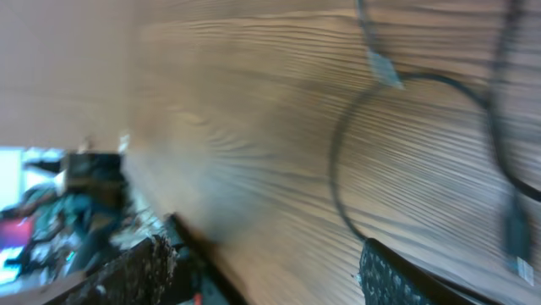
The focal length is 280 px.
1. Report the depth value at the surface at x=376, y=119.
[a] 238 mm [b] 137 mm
a
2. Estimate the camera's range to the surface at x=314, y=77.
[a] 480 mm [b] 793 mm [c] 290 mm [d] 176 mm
c
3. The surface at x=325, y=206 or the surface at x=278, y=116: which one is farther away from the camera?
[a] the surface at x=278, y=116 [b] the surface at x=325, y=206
a
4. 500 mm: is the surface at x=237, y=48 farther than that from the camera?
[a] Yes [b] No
b
